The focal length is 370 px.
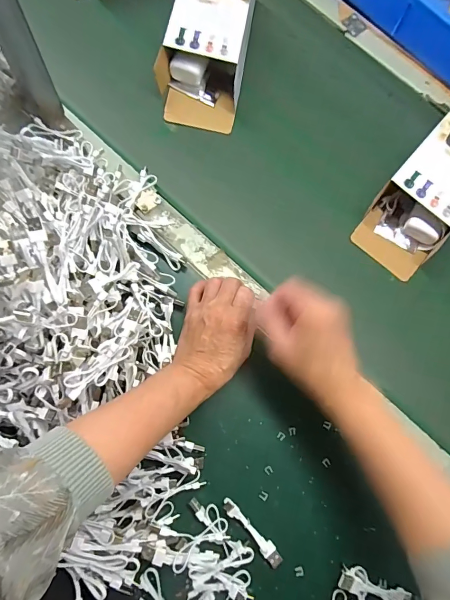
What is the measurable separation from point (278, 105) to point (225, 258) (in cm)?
27.5

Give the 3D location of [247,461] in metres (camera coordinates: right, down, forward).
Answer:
(0.024, 0.175, 0.385)

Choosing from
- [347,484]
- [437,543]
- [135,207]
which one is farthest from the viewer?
[135,207]

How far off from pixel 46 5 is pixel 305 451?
0.69 metres

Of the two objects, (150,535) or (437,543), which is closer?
(437,543)

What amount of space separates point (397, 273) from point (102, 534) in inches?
17.44

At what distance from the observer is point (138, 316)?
36.4cm

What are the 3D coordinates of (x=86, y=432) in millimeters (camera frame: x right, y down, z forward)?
(-102, 99, 269)

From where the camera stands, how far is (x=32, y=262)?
334mm

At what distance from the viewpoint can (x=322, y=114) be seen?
56.4 centimetres

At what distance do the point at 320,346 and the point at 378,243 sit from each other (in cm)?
23.4

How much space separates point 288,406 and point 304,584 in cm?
17.5

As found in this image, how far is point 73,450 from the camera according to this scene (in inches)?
9.85

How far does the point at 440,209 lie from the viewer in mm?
443

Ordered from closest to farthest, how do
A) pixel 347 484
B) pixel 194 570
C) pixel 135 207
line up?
1. pixel 194 570
2. pixel 347 484
3. pixel 135 207

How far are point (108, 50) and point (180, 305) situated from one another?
45.3 centimetres

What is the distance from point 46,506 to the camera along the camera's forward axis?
0.21m

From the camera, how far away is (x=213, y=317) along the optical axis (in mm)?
382

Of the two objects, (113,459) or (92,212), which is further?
(92,212)

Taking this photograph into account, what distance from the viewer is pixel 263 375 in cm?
40.5

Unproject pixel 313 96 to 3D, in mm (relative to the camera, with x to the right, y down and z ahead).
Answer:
(133, -303, 558)

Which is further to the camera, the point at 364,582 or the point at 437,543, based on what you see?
the point at 364,582

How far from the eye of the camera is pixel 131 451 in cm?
28.4
